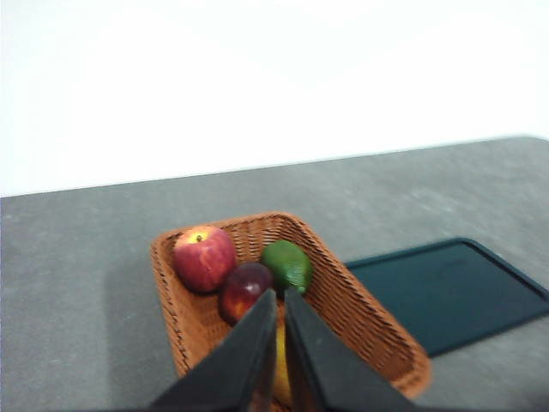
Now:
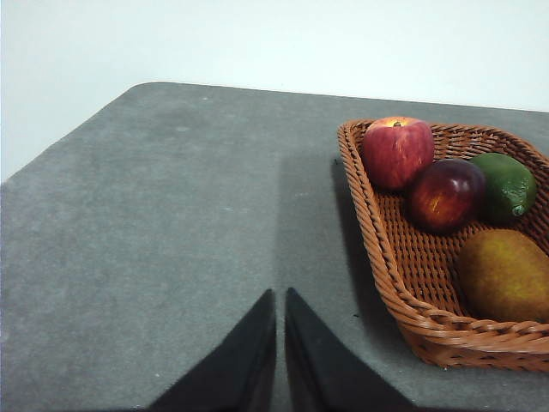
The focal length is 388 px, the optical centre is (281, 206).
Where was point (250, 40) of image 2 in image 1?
[48, 147]
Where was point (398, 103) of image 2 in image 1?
[210, 177]
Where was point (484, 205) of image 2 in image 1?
[278, 290]
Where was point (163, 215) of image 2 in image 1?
out of view
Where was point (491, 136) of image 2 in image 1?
[279, 219]
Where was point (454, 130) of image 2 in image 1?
[249, 222]
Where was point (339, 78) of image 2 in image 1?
[150, 165]
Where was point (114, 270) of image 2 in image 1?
out of view
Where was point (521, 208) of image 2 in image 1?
[302, 288]
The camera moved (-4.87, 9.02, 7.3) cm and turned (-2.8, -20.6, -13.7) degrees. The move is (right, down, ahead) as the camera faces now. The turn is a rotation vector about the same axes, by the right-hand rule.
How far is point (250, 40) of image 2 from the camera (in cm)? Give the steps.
Same point in image 1: (48, 147)
Lens distortion: small
Without the rotation = (48, 147) rotated by (2.8, 20.6, 13.7) degrees = (227, 104)
Parallax in y = 104 - 40 = 64 px
Pixels from centre = 104 - 206 = -102 px
Depth = (focal length · move down - pixels from centre · move ahead) / parallax = (388 · 9.02 - (-102) · 7.3) / 64 = (3499.76 - (-744.6)) / 64 = 4244.36 / 64 = 66.3 cm
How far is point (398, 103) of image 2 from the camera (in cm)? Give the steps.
Same point in image 1: (210, 177)
Lens distortion: small
Without the rotation = (210, 177) rotated by (2.8, 20.6, 13.7) degrees = (361, 158)
Parallax in y = 158 - 103 = 55 px
Pixels from centre = 158 - 206 = -48 px
Depth = (focal length · move down - pixels from centre · move ahead) / parallax = (388 · 9.02 - (-48) · 7.3) / 55 = (3499.76 - (-350.4)) / 55 = 3850.16 / 55 = 70.0 cm
